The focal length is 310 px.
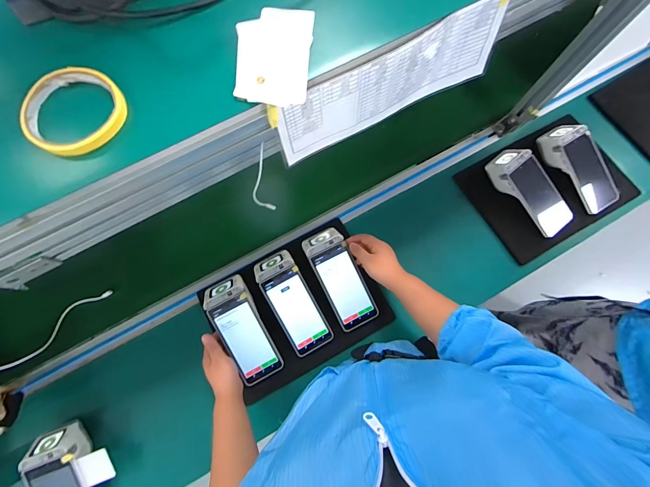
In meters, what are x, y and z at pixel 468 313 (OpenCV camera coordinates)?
(0.209, 0.102, 0.449)

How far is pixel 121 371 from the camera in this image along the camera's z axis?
0.636m

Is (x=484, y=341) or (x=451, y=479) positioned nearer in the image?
(x=451, y=479)

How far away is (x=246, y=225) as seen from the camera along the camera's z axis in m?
0.734

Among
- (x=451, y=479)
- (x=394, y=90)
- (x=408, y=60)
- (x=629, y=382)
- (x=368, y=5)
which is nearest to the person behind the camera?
(x=451, y=479)

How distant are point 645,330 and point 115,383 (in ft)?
3.398

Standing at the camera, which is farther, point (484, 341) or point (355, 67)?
point (484, 341)

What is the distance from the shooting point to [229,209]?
698 mm

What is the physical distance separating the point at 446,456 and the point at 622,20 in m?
0.679

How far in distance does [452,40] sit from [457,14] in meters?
0.031

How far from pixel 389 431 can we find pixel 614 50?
119.3 cm

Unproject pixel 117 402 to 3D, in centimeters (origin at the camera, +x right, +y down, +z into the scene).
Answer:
(-42.2, 32.3, 62.4)

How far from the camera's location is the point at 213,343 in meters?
0.563

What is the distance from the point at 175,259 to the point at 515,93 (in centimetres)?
86.8

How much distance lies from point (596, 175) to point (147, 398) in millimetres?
1095

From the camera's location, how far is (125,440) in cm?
60.8

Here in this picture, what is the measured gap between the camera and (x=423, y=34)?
317 mm

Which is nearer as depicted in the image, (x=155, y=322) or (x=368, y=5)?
(x=368, y=5)

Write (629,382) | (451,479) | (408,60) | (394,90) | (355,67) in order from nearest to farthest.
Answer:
(451,479)
(355,67)
(408,60)
(394,90)
(629,382)

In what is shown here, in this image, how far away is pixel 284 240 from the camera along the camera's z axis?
27.38 inches

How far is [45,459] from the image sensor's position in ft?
1.767

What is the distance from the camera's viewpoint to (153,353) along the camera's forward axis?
64.1cm

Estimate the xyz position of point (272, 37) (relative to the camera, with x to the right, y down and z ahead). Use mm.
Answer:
(-52, -206, 307)
